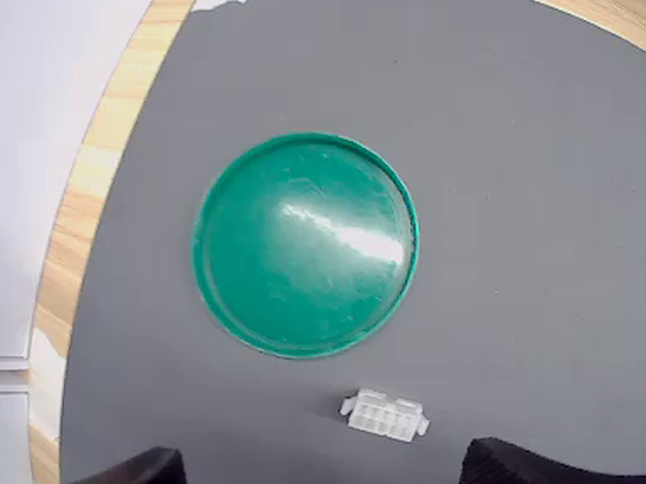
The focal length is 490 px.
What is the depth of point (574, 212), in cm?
16.8
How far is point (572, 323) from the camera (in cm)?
15.7
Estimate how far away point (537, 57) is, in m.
0.187
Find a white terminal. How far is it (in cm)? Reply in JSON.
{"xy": [384, 417], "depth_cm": 14.3}
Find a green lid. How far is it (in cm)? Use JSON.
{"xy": [303, 244], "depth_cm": 18.1}
